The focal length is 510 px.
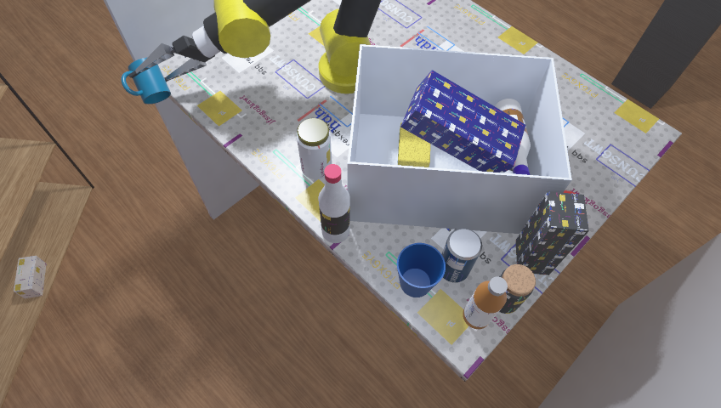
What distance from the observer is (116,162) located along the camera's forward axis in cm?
213.1

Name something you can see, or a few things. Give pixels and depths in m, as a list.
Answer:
- cup (419, 269): 1.050 m
- mug (147, 83): 1.161 m
- box (463, 125): 0.931 m
- can (461, 254): 0.940 m

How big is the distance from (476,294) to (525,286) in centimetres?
9.3

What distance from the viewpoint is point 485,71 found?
1100 millimetres

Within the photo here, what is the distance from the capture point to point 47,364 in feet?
5.657

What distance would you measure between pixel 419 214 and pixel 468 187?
142mm

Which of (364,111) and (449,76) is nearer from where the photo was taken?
(449,76)

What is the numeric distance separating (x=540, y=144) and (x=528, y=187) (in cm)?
18.7

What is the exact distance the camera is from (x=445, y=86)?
3.102ft

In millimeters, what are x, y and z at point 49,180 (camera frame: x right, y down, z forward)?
(-1264, -95, 2082)

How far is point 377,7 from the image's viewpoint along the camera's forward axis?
1121mm

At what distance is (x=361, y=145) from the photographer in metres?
1.204

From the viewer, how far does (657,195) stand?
2.106m

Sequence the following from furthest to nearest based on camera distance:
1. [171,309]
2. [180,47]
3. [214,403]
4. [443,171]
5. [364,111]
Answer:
[171,309] → [214,403] → [364,111] → [180,47] → [443,171]

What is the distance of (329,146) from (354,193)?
13.8 cm

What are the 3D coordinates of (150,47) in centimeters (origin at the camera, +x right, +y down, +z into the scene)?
(-52.6, -39.2, 127.8)

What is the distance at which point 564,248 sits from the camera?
943 millimetres

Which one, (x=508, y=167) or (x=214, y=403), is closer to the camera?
(x=508, y=167)
